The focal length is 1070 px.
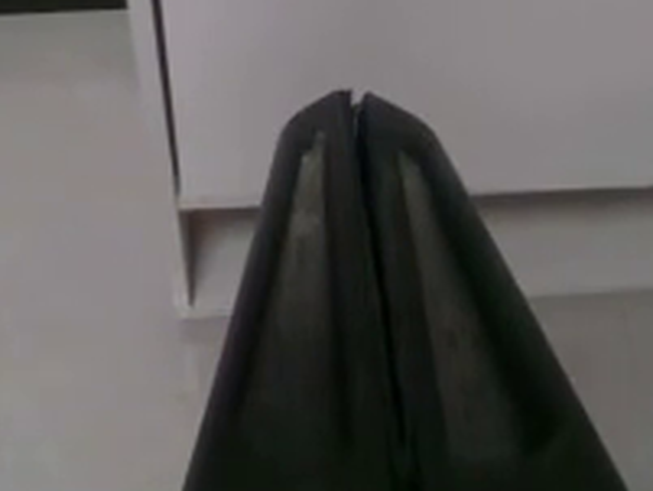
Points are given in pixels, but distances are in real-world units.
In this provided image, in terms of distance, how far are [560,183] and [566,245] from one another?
15.0 centimetres

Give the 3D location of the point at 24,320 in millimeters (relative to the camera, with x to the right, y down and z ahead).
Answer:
(-207, 51, 707)

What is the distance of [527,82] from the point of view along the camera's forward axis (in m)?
0.525

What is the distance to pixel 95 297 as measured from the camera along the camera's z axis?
2.360 feet

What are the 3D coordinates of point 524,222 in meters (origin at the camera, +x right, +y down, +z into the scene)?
(0.138, -0.016, 0.761)

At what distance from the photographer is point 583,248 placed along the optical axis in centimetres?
74.2

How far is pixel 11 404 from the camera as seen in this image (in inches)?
26.76

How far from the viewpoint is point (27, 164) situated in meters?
0.763

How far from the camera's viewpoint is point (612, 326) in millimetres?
742

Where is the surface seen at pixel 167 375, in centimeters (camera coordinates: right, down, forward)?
(-10.8, 8.6, 69.8)

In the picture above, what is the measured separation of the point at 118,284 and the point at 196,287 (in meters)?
0.062

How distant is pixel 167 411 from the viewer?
0.687 meters

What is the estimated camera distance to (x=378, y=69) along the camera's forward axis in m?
0.506

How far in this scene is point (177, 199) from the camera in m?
0.579
